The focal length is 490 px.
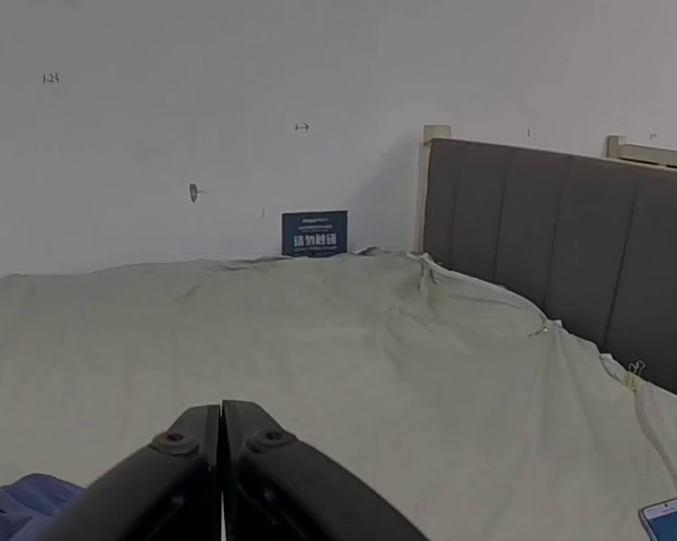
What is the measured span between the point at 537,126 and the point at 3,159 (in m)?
1.52

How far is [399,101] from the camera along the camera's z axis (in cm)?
124.8

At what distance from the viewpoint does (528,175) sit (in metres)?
0.86

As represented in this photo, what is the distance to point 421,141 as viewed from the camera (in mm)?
1293

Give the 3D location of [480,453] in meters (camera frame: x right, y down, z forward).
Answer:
(0.166, 0.208, 0.529)

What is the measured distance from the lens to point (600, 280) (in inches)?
28.11

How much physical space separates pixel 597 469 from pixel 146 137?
1.07 m

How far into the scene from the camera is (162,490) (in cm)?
7.2

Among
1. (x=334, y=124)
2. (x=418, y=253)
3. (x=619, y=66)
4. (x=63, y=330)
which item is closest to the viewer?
(x=63, y=330)

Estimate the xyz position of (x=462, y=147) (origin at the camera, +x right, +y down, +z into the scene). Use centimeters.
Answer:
(28.6, -26.4, 106.1)

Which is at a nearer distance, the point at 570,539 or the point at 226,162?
the point at 570,539

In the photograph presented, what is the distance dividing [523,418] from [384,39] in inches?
38.91

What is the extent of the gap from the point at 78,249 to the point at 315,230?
1.978 feet

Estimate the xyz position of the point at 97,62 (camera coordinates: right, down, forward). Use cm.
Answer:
(-54.4, -47.5, 94.9)

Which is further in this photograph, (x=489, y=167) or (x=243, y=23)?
(x=243, y=23)

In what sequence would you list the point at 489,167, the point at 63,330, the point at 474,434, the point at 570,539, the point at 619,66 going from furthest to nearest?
the point at 619,66 → the point at 489,167 → the point at 63,330 → the point at 474,434 → the point at 570,539

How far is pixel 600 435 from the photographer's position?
0.54 metres

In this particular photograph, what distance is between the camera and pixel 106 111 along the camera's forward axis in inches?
39.06

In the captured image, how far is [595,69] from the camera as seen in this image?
147.3cm

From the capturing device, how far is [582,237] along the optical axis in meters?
0.75

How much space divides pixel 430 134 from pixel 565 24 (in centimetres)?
69.7

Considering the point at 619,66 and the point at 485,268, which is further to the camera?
the point at 619,66

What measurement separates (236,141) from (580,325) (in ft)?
2.78
